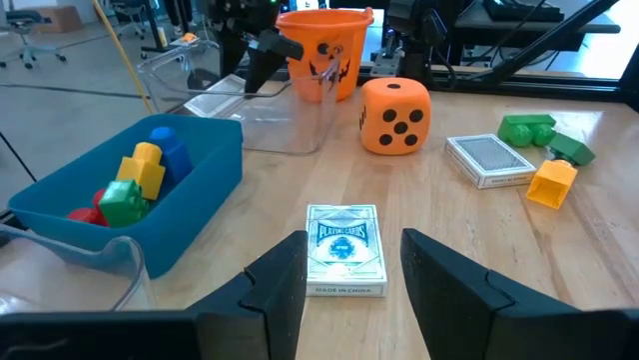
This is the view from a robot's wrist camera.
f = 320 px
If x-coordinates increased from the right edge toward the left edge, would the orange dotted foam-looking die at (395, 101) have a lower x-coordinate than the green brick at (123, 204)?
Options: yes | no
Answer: yes
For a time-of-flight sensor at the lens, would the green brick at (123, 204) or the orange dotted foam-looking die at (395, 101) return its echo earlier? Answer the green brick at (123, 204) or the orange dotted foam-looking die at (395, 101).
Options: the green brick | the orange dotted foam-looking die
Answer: the green brick
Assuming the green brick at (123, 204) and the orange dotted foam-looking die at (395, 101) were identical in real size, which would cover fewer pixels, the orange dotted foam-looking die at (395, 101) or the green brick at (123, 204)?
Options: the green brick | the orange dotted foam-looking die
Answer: the orange dotted foam-looking die
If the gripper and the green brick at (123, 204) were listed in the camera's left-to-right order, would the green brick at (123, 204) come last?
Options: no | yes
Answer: no
